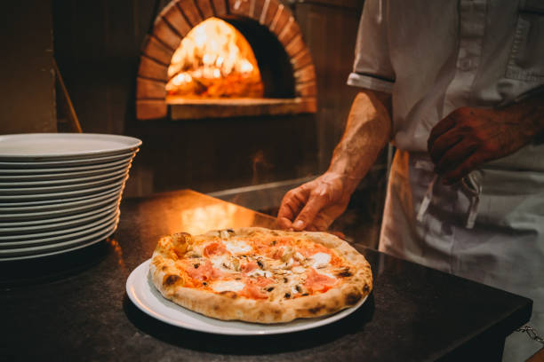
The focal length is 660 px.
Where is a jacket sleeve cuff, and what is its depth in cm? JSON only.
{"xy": [371, 82], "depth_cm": 143.3}
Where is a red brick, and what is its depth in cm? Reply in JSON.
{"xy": [157, 51], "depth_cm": 246.6}
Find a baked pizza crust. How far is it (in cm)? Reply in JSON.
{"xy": [259, 307], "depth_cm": 84.8}
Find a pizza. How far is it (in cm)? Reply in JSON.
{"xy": [260, 273], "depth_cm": 97.8}
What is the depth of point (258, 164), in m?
3.091
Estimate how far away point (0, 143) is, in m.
1.192
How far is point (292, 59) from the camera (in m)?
3.040
